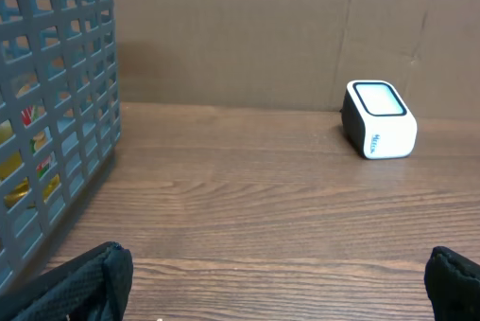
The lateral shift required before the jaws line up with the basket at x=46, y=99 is 17.0 centimeters to the left.
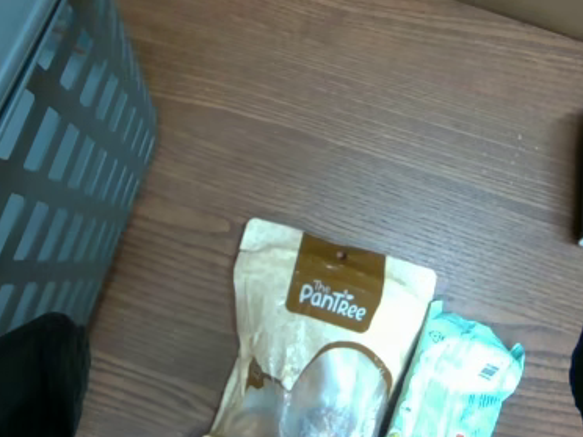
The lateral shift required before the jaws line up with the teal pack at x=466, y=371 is 10.3 centimeters to the right.
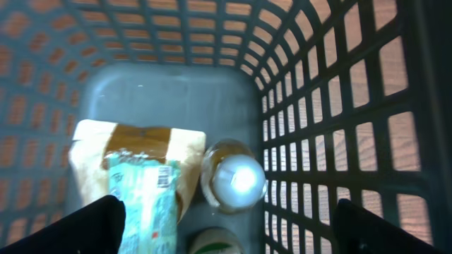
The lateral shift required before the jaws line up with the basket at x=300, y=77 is 6.6 centimeters to the right.
